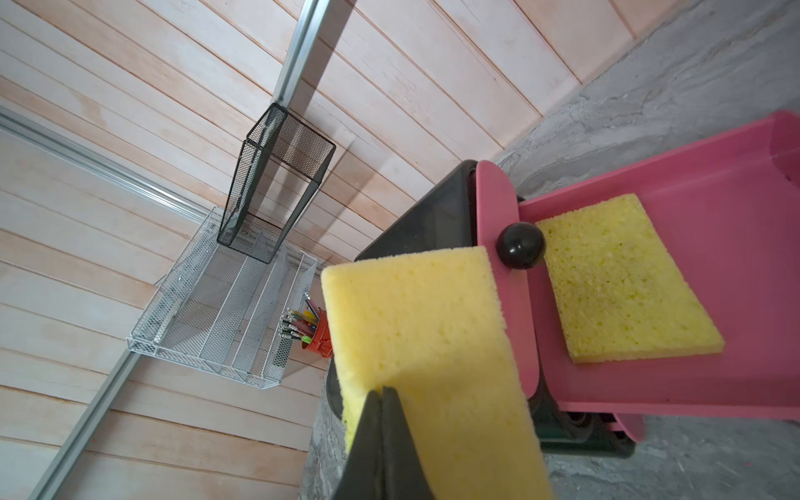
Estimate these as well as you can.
What does the yellow sponge at pixel (631, 313) measure lengthwise? [centimetres] Digits only.
11.9
Give an estimate of the distance between the black knob at pixel (521, 242) and the yellow sponge at pixel (631, 313). [centimetres] Digits only.
9.3
Guess how far the black knob at pixel (521, 242) is from the lens. [centimetres] Digits only.
18.5
